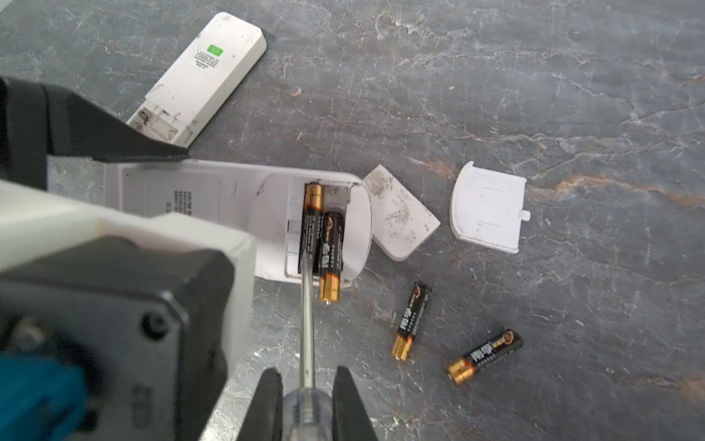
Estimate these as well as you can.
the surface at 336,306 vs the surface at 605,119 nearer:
The surface at 336,306
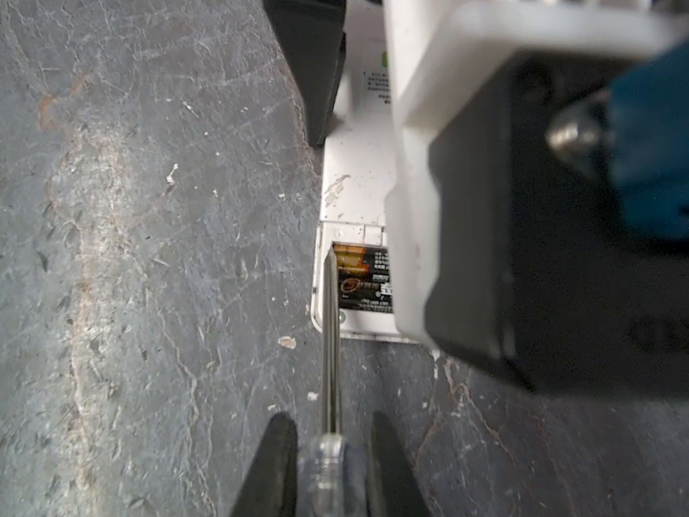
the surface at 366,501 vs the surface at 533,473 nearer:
The surface at 366,501
